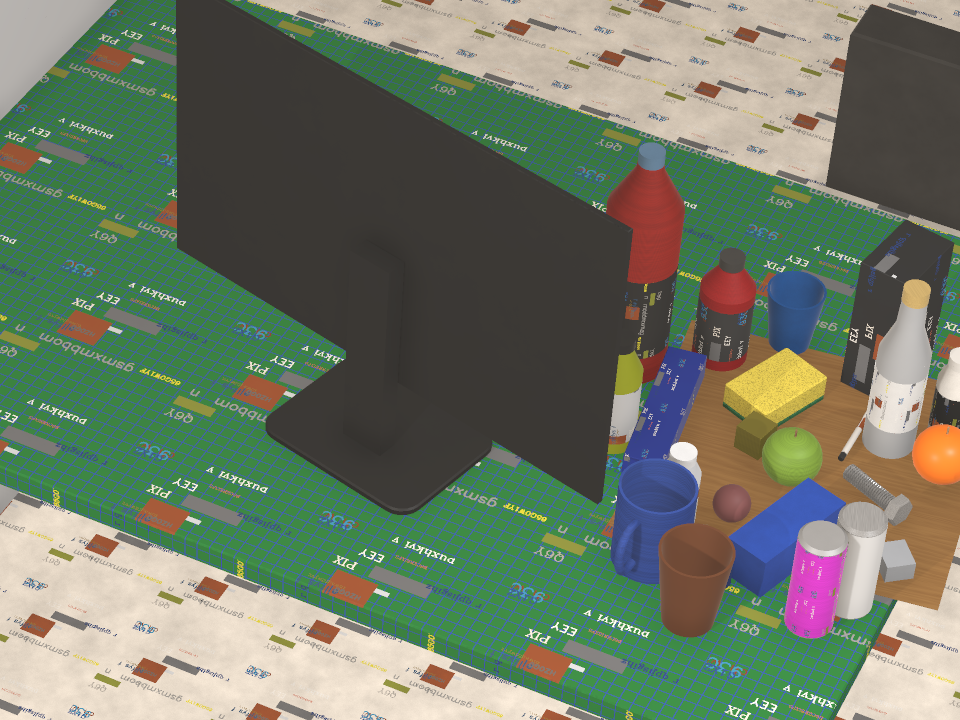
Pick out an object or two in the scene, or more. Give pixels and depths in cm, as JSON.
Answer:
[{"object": "monitor", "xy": [397, 267], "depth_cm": 358.6}, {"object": "bolt", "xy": [879, 495], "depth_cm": 374.1}]

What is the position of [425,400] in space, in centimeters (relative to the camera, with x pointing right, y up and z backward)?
(-6.2, -4.6, -383.1)

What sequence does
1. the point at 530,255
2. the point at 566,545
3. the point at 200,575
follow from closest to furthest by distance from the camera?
the point at 530,255
the point at 566,545
the point at 200,575

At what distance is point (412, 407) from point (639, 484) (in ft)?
1.017

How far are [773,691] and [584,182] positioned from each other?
0.856 meters

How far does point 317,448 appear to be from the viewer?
3.762 m

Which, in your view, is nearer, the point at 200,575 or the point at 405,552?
the point at 405,552

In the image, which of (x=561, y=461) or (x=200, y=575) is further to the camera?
(x=200, y=575)

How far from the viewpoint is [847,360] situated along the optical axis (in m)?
3.883

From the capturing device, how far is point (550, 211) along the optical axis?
3.395 m

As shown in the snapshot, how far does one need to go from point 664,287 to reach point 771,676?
49.2 cm

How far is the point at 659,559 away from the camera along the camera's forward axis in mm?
3545

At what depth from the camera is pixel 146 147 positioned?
415.8 centimetres

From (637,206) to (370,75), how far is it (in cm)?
67.7

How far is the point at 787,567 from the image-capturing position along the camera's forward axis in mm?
3656

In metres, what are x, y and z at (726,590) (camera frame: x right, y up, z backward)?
(0.268, -0.250, -3.649)

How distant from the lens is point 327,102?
11.624ft

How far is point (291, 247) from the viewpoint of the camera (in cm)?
371.5
